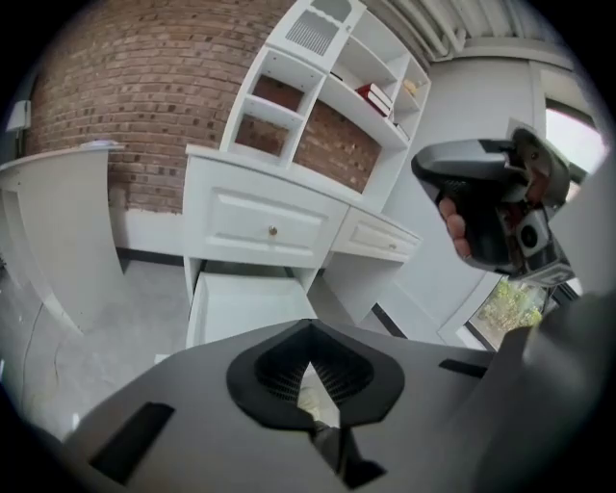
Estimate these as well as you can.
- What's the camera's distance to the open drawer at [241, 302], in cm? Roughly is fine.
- 44 centimeters
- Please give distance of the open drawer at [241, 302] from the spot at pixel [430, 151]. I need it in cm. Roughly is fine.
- 55 centimeters
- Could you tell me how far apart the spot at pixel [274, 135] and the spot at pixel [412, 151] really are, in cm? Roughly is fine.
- 117 centimeters
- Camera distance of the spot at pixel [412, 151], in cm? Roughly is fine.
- 99 centimeters
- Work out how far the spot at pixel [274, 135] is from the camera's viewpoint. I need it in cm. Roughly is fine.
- 72 centimeters
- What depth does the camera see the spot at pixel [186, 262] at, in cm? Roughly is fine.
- 29 centimeters
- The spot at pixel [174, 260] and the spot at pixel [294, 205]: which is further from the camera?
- the spot at pixel [174, 260]
